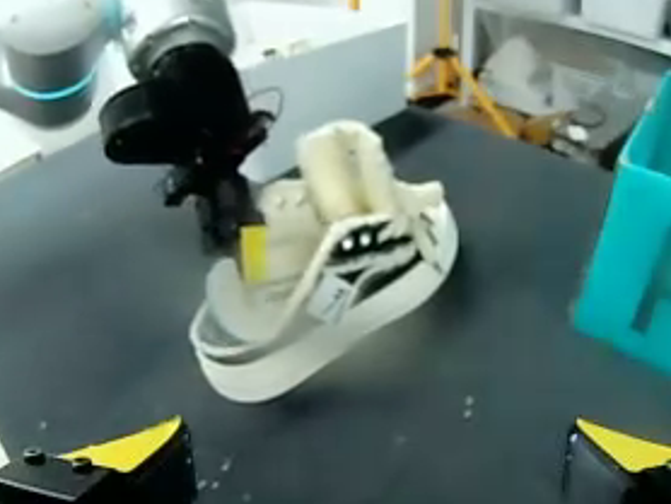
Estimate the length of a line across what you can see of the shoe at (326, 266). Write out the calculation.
Physical size ≈ 19.8 cm
Endpoints: (223, 392), (396, 182)
Size in pixels = √((396 - 223)² + (392 - 182)²) = 272 px
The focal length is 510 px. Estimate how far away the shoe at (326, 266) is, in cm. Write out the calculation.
Distance = focal length × physical size / size in pixels = 510 × 19.8 / 272 = 37.1 cm
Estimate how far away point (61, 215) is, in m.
0.54
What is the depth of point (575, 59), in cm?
226.6
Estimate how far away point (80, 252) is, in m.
0.49
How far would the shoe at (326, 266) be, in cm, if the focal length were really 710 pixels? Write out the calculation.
Distance = focal length × physical size / size in pixels = 710 × 19.8 / 272 = 51.7 cm
